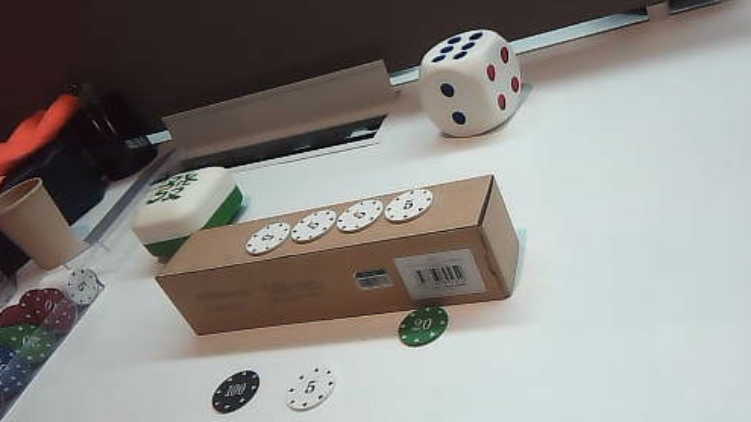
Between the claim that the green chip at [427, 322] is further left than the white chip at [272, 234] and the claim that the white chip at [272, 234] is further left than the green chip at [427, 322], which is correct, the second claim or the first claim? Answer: the second claim
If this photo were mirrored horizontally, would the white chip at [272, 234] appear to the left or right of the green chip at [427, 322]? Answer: right
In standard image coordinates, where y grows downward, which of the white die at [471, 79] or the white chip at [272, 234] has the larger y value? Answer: the white chip
